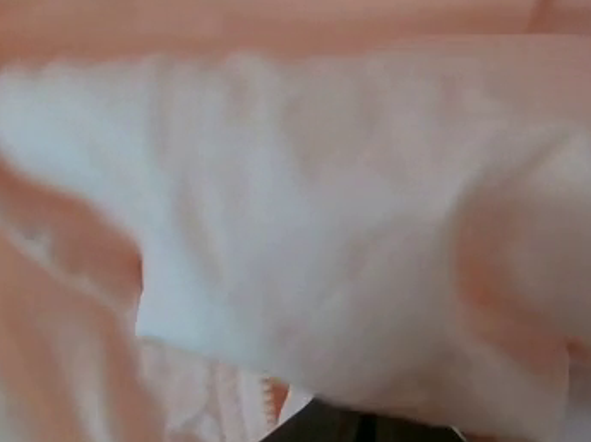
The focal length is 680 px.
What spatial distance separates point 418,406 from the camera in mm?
107

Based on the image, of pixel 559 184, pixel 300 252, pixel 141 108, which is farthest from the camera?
pixel 141 108

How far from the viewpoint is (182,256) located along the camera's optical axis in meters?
0.150

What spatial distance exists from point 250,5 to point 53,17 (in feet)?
0.174

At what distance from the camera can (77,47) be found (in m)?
0.169

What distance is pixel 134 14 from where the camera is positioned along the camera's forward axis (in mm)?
163

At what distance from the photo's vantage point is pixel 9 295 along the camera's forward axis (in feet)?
0.635

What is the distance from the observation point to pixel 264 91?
14.1cm

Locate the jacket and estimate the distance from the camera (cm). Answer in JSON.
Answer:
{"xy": [357, 179], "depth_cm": 12.7}

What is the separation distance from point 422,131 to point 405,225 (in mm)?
18

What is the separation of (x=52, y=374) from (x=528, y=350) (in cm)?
13.8

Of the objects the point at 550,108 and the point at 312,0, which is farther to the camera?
the point at 312,0

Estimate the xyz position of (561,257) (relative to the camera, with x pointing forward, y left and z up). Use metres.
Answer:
(0.110, -0.045, -0.006)

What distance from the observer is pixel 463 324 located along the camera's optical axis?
0.115 metres

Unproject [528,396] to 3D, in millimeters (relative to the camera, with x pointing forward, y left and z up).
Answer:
(112, -41, -31)

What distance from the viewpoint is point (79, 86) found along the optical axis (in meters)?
0.163

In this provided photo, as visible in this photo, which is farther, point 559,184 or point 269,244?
point 269,244

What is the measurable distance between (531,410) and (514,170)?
0.138 feet
